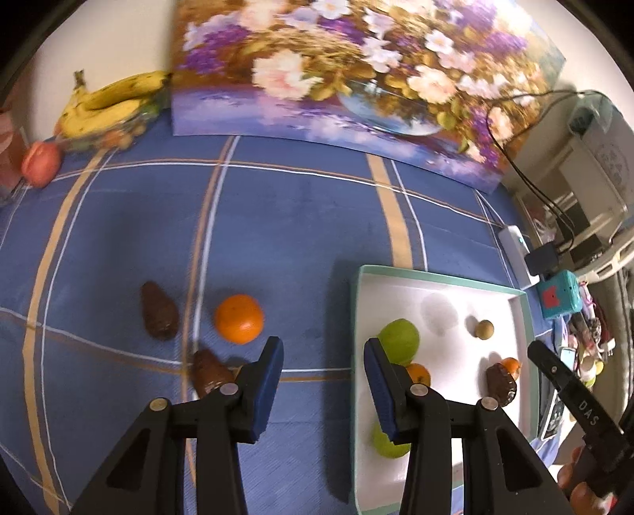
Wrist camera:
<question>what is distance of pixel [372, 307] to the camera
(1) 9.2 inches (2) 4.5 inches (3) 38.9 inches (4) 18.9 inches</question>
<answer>(1)</answer>
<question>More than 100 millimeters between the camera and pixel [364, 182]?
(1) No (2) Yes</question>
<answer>(2)</answer>
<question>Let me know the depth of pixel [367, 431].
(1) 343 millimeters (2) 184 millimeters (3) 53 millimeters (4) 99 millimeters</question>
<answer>(2)</answer>
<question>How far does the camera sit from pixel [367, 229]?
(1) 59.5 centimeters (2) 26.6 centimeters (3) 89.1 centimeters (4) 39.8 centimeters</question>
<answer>(2)</answer>
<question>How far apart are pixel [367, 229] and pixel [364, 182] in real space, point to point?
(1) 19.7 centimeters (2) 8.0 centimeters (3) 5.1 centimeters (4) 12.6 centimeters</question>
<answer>(2)</answer>
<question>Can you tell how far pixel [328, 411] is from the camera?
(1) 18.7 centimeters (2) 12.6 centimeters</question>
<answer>(1)</answer>
